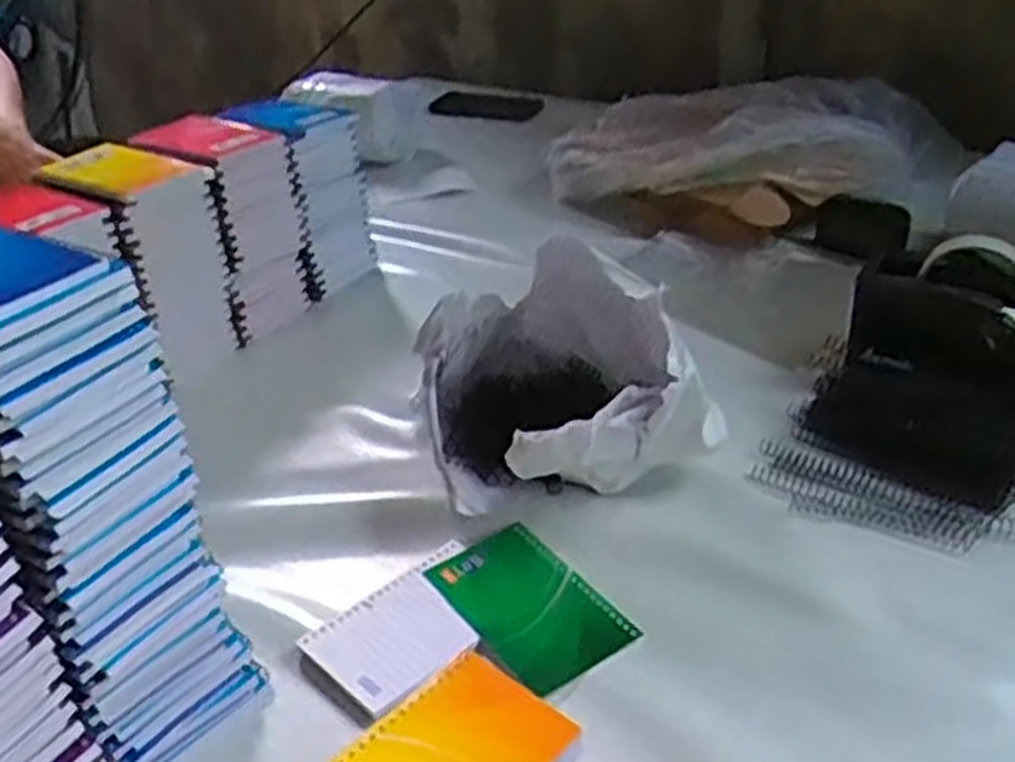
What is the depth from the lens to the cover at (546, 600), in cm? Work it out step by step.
Opposite edges: (461, 550), (591, 670)
Physical size across the view ≈ 11.1 cm
Size in pixels = √((591 − 461)² + (670 − 550)²) = 177 px
Focal length ≈ 980 px
Depth = focal length × physical size / size in pixels = 980 × 11.1 / 177 = 61.5 cm
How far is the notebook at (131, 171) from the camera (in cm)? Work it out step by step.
Opposite edges: (34, 177), (208, 170)
Physical size across the view ≈ 15.1 cm
Size in pixels = √((208 − 34)² + (177 − 170)²) = 174 px
Depth = focal length × physical size / size in pixels = 980 × 15.1 / 174 = 85.0 cm
